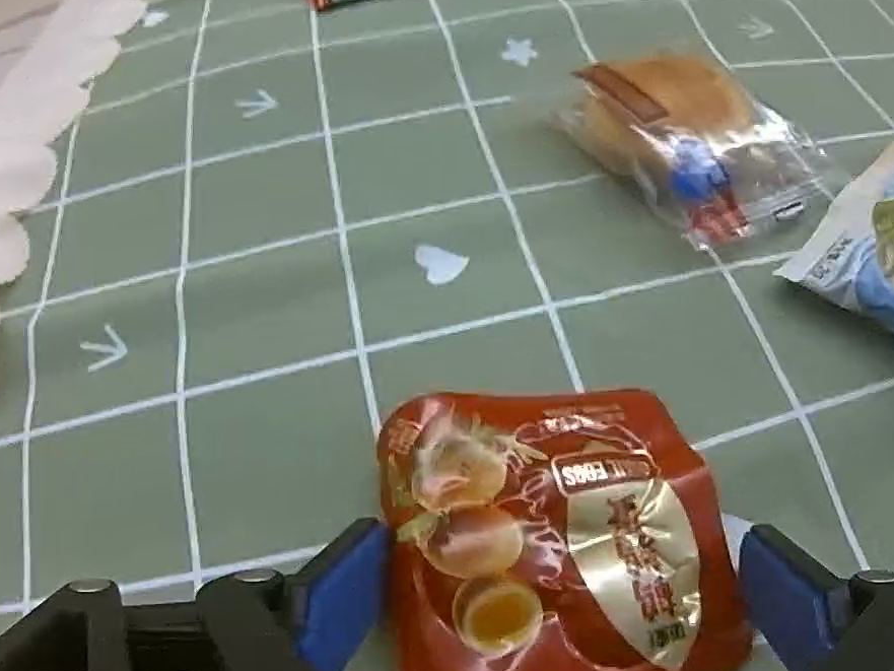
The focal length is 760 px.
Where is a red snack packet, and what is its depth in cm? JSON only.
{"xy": [553, 564], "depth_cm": 12.5}
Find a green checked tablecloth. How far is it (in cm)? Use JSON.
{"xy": [254, 254], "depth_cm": 21.1}
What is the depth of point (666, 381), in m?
0.19
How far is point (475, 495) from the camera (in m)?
0.13
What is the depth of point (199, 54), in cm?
27.2
